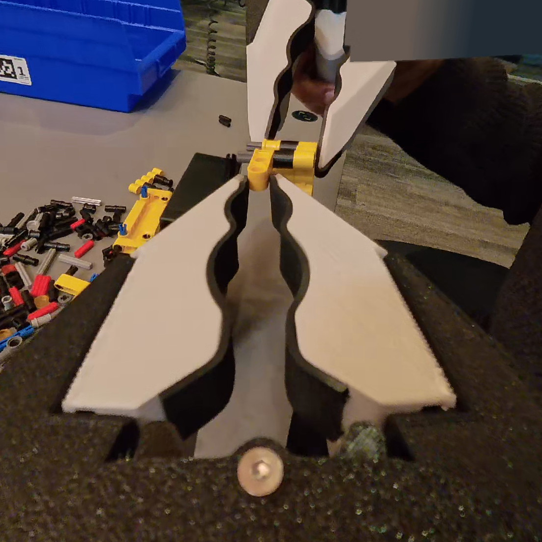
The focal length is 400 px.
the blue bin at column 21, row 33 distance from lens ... 37 cm.
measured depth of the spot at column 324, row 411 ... 8 cm.
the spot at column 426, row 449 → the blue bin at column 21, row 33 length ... 49 cm.
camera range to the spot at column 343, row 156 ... 43 cm.
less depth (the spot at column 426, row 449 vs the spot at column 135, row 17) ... The spot at column 426, row 449.
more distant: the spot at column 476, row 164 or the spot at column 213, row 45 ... The spot at column 213, row 45.
